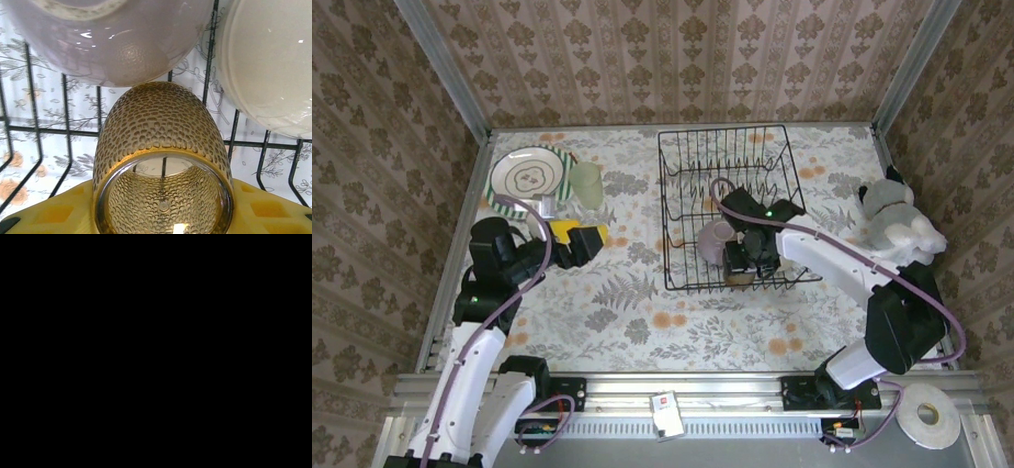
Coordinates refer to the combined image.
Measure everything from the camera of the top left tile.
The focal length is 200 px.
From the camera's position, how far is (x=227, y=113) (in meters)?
0.17

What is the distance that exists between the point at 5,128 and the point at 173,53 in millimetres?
172

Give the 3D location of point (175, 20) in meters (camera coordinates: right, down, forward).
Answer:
(0.008, -0.039, 0.082)

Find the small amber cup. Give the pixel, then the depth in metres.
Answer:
[162,141], 0.071 metres

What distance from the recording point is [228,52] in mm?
107

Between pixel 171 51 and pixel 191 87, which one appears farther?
pixel 191 87

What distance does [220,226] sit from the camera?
0.259ft

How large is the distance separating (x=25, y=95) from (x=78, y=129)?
0.177 feet

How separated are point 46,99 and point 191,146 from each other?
152 mm

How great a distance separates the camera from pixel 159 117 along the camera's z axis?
8.1 centimetres

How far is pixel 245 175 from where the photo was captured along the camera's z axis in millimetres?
186

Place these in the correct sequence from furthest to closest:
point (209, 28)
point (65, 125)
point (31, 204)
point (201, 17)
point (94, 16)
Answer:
1. point (31, 204)
2. point (65, 125)
3. point (209, 28)
4. point (201, 17)
5. point (94, 16)

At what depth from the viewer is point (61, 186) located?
0.20m

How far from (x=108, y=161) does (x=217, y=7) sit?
0.14m

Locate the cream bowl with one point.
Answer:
(276,63)

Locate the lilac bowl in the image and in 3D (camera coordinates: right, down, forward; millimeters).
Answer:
(105, 37), at (-18, -29, 74)

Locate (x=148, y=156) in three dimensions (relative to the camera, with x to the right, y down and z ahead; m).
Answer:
(-0.003, 0.013, 0.069)

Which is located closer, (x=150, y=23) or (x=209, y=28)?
(x=150, y=23)

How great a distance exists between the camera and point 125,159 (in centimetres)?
6.8

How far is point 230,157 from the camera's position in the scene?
0.18 meters
